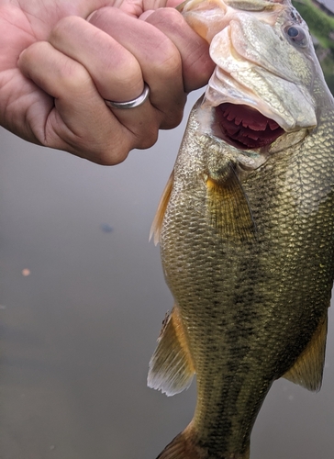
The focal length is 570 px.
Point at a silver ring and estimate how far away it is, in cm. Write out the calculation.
Pixel: (130, 102)
Edge pixels: (110, 106), (149, 94)
Apparent size = sqrt((149 - 110)^2 + (106 - 94)^2) = 41 px
Real size: about 2.0 cm
Distance from the camera = focal length * real size / apparent size = 570 * 2.0 / 41 = 27.8 cm
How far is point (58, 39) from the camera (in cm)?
27.2
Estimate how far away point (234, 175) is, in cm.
29.7
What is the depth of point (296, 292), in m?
0.309
